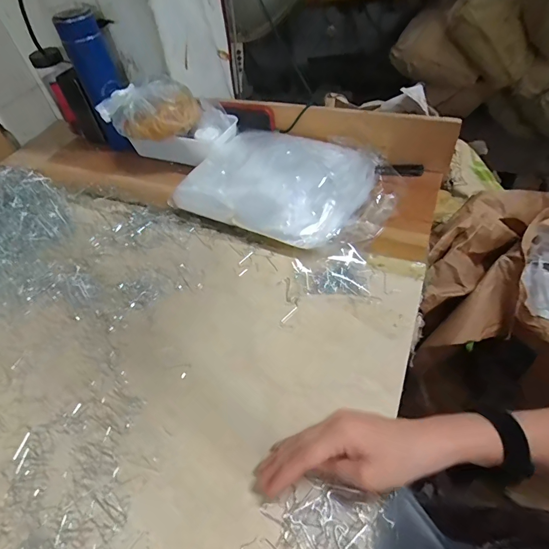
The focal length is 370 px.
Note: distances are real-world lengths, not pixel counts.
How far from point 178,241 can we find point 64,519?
0.347 metres

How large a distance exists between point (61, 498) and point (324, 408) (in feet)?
0.848

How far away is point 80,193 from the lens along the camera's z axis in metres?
0.644

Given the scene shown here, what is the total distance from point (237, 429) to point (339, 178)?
1.127 feet

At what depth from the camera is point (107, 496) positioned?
342mm

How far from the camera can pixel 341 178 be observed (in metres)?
0.515

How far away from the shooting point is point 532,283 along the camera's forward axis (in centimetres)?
64.6

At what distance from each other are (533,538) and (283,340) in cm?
34.3

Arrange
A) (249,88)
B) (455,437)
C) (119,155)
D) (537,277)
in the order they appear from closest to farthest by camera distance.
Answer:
(455,437)
(537,277)
(119,155)
(249,88)

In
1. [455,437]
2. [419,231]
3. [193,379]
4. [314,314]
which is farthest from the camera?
[419,231]

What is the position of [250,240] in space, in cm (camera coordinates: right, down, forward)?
(-3.4, -4.9, 54.0)

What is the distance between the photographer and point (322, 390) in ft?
1.284

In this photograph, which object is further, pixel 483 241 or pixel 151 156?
pixel 151 156

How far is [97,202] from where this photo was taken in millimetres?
626

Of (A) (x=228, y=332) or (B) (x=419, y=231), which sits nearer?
(A) (x=228, y=332)

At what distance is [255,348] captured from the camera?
0.433m

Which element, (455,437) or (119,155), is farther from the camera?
(119,155)

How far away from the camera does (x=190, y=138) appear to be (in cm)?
61.1

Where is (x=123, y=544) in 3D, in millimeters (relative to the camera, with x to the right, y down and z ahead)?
(-128, 229, 317)

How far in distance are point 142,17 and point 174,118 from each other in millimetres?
166

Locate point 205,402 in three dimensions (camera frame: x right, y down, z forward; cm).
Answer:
(-7.1, 13.3, 39.0)

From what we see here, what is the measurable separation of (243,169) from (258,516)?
0.434 meters

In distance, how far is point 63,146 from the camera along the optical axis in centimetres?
74.7
